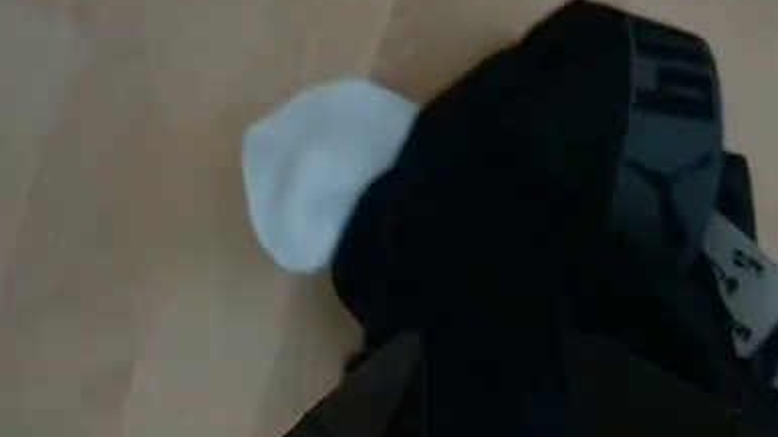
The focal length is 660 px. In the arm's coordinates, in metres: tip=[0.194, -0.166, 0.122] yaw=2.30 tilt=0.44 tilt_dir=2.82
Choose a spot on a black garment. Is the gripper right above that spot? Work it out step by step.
Black garment: at (557, 222)
Going straight down, the gripper lands at: (357, 270)
Gap right in the picture ≈ 0.048 m
Gap up in the picture ≈ 0.016 m
Picture right, in the arm's axes = (cos(yaw), sin(yaw)) = (cos(2.30), sin(2.30)) = (-0.666, 0.746)
Picture up, in the arm's axes = (-sin(yaw), cos(yaw)) = (-0.746, -0.666)
Move = gap right × picture right + gap up × picture up = 0.048 × (-0.666, 0.746) + 0.016 × (-0.746, -0.666) = (-0.044, 0.025) m
Goal = tip + move = (0.194, -0.166) + (-0.044, 0.025) = (0.150, -0.141) m
Length of the move = √((-0.044)² + 0.025²) = 0.051 m
Lined up (within 0.02 m)? 0.051 ≥ 0.02, so no
